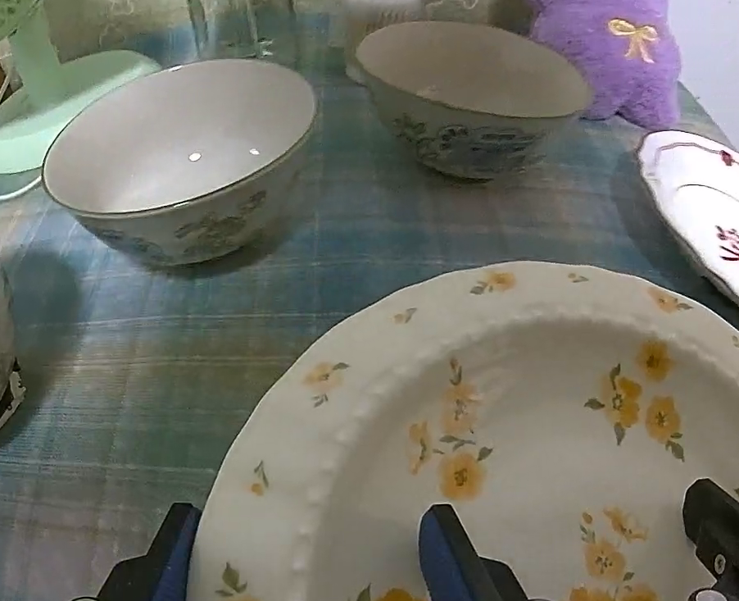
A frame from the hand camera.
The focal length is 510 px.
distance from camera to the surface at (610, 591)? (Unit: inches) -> 4.4 in.
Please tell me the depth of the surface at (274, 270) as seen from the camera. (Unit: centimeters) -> 23.5 cm.
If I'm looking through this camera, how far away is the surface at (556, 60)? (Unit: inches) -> 10.1 in.
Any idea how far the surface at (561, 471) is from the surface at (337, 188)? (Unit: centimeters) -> 19.2 cm.
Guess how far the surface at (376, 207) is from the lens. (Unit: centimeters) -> 26.4 cm.
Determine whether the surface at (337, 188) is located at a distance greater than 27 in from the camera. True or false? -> False.
